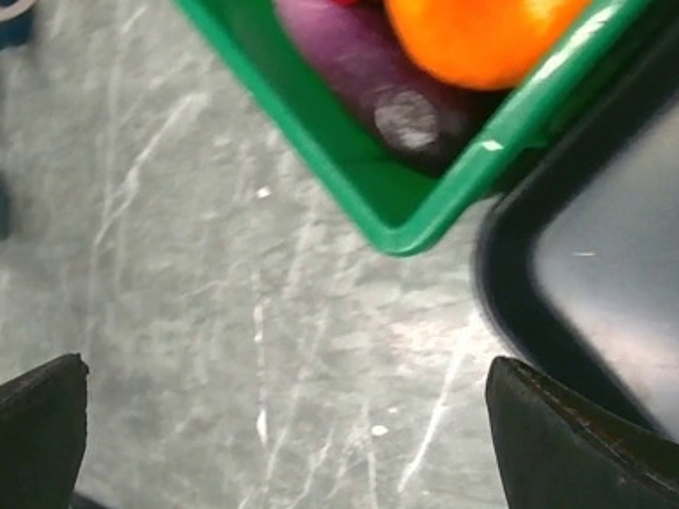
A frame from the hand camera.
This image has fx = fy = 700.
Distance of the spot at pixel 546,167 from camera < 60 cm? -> Yes.
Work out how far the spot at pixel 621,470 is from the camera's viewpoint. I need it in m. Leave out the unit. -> 0.09
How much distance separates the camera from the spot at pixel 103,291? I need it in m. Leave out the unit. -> 0.50
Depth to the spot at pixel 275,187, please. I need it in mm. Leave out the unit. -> 380
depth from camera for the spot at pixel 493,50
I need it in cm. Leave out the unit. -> 24
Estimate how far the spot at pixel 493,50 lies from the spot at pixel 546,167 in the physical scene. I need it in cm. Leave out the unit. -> 5
